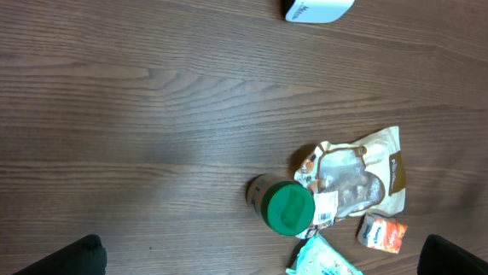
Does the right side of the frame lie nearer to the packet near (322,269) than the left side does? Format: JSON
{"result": "yes"}

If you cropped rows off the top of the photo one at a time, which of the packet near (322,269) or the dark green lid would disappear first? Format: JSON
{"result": "the dark green lid"}

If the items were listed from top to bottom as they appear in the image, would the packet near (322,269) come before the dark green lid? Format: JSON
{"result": "no"}

